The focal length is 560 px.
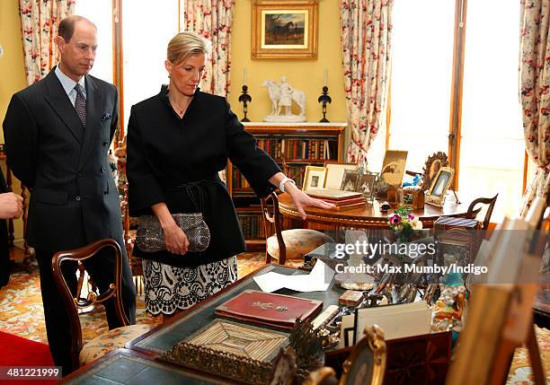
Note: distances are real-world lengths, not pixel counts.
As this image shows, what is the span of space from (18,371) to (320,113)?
4357mm

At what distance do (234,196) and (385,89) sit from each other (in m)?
2.07

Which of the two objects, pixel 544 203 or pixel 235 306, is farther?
pixel 235 306

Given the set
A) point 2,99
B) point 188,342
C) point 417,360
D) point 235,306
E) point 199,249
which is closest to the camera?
point 417,360

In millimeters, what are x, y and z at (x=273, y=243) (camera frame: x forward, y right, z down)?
(4305, -10, 397)

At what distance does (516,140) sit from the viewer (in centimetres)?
612

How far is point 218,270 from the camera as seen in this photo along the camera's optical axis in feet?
7.94

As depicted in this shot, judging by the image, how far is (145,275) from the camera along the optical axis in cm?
241

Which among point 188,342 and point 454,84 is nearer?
point 188,342

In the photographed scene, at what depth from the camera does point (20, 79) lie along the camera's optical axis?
19.5ft

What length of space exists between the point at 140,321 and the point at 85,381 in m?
2.68

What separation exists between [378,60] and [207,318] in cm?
487

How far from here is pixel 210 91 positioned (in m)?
6.21

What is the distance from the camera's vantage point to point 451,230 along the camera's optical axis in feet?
6.66

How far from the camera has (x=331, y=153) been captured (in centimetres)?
615

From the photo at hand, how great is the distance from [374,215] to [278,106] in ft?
10.2

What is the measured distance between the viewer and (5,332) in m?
3.82

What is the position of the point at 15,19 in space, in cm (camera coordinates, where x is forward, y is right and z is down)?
(586, -273, -183)

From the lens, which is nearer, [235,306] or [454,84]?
[235,306]

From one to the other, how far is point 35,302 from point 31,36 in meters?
2.94

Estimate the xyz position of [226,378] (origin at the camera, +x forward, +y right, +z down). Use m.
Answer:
(1.42, -0.13, 0.48)

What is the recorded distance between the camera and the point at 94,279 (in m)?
2.88

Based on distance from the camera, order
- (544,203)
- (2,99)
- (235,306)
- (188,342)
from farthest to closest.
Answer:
(2,99), (235,306), (188,342), (544,203)
